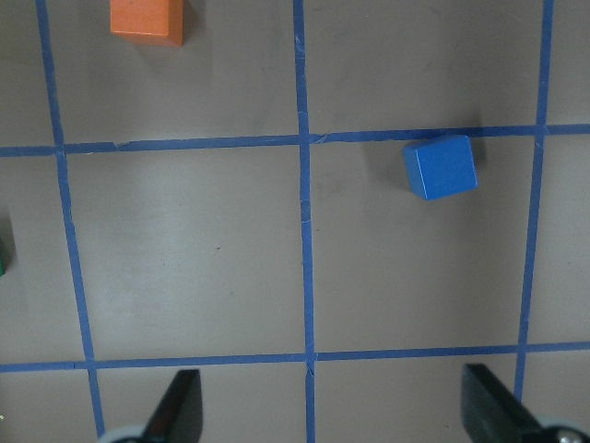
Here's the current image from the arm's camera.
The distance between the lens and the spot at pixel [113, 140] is four hundred twenty-nine millimetres.
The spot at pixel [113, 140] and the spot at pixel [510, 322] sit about four hundred sixty-three millimetres from each other.
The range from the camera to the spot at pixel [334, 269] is four hundred fifty-nine millimetres.
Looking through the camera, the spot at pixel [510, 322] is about four hundred seventy-three millimetres away.
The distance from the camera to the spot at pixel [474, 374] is one hundred thirty-five millimetres.
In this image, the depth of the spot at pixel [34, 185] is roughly four hundred thirty-eight millimetres.
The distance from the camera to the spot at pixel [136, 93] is four hundred nineteen millimetres.
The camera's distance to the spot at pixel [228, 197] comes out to four hundred forty-two millimetres.
